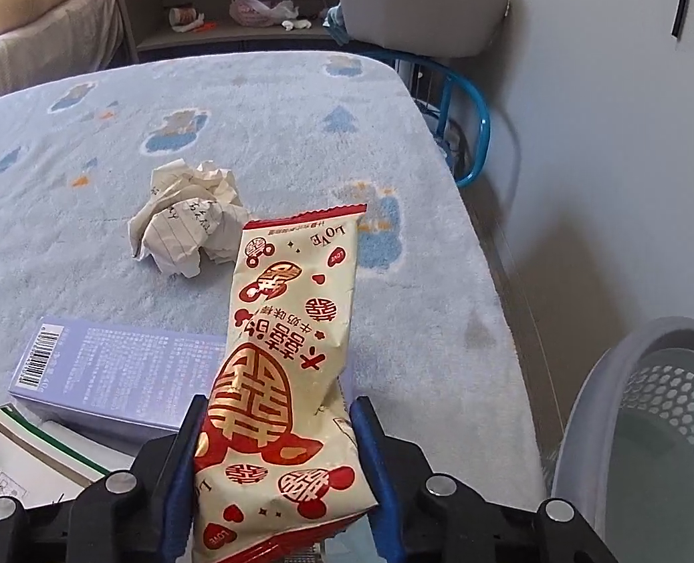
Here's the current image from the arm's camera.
Checking: how far is the surface at (339,359) from the surface at (21,154), in inches?
16.3
camera to the surface at (7,75) distance pls
In inches, please.
24.5
checking depth order, the surface at (487,377) or the surface at (53,320) nearer the camera?
surface at (53,320)
The surface at (21,154) nearer to the lens than the surface at (28,481)? Write 1 for yes and 0 for no.
0
How far from the surface at (7,75) is the surface at (53,320), in inches?
37.1
closest to cam between the surface at (339,359) and the surface at (230,551)?
surface at (230,551)
